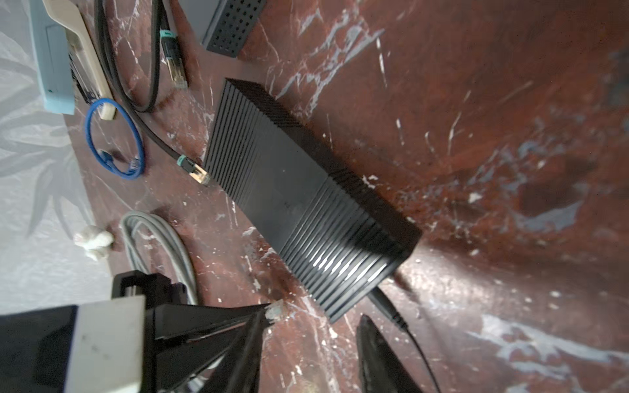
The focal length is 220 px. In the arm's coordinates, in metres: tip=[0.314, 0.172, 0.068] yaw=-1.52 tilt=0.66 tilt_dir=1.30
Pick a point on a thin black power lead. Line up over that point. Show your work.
Thin black power lead: at (391, 312)
Going straight down, the gripper lands at: (340, 284)
Offset right in the image ≈ 0.025 m
Offset up in the image ≈ -0.013 m
Image right, in the arm's axes = (cos(yaw), sin(yaw)) = (cos(-1.52), sin(-1.52)) = (0.051, -0.999)
Image up, in the arm's axes = (-sin(yaw), cos(yaw)) = (0.999, 0.051)
Move = offset right · image right + offset up · image up = 0.025 · (0.051, -0.999) + (-0.013) · (0.999, 0.051) = (-0.012, -0.026) m
New position = tip + move = (0.314, 0.172) + (-0.012, -0.026) = (0.302, 0.146) m
Distance to move = √((-0.012)² + (-0.026)²) = 0.029 m
Lined up before moving (within 0.02 m)? 0.029 ≥ 0.02, so no
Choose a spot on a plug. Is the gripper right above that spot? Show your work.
Plug: at (275, 311)
Going straight down, the gripper lands at: (340, 284)
Offset right in the image ≈ -0.059 m
Offset up in the image ≈ -0.051 m
Image right, in the arm's axes = (cos(yaw), sin(yaw)) = (cos(-1.52), sin(-1.52)) = (0.051, -0.999)
Image up, in the arm's axes = (-sin(yaw), cos(yaw)) = (0.999, 0.051)
Move = offset right · image right + offset up · image up = -0.059 · (0.051, -0.999) + (-0.051) · (0.999, 0.051) = (-0.054, 0.056) m
New position = tip + move = (0.314, 0.172) + (-0.054, 0.056) = (0.260, 0.228) m
Distance to move = √((-0.054)² + 0.056²) = 0.078 m
Lined up (within 0.02 m)? 0.078 ≥ 0.02, so no
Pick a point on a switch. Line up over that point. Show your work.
Switch: at (306, 203)
Going straight down, the gripper lands at: (340, 284)
Offset right in the image ≈ -0.023 m
Offset up in the image ≈ 0.038 m
Image right, in the arm's axes = (cos(yaw), sin(yaw)) = (cos(-1.52), sin(-1.52)) = (0.051, -0.999)
Image up, in the arm's axes = (-sin(yaw), cos(yaw)) = (0.999, 0.051)
Move = offset right · image right + offset up · image up = -0.023 · (0.051, -0.999) + 0.038 · (0.999, 0.051) = (0.037, 0.025) m
New position = tip + move = (0.314, 0.172) + (0.037, 0.025) = (0.351, 0.197) m
Distance to move = √(0.037² + 0.025²) = 0.045 m
Lined up before moving (within 0.02 m)? 0.045 ≥ 0.02, so no
